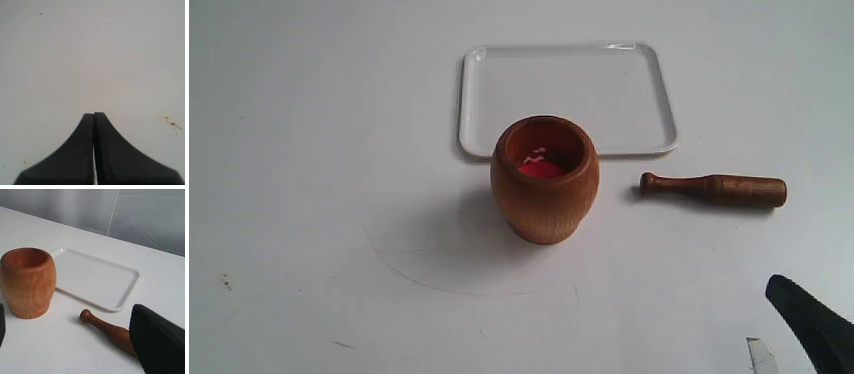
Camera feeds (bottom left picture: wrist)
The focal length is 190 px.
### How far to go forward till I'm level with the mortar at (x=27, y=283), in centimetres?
I'd say 17.4 cm.

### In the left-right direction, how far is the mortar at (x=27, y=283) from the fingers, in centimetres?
It's 5.8 cm to the left.

